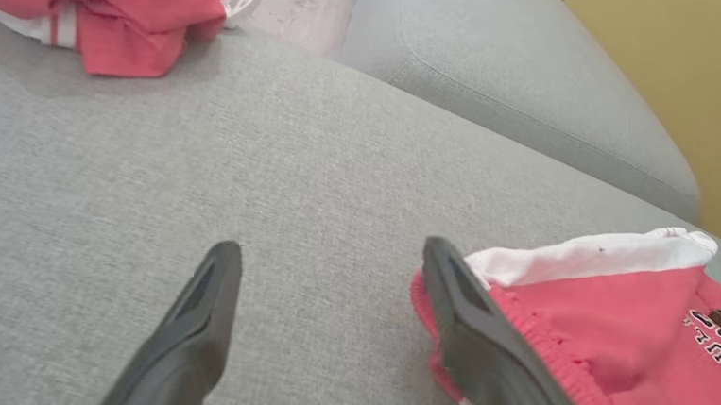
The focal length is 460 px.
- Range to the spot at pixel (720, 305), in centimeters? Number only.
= 32.5
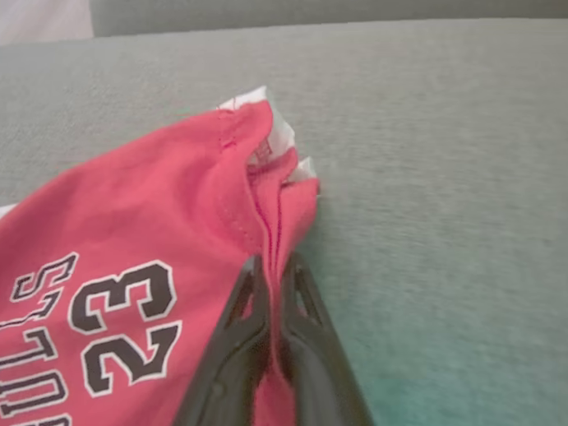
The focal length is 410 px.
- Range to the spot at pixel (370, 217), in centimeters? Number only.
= 16.9
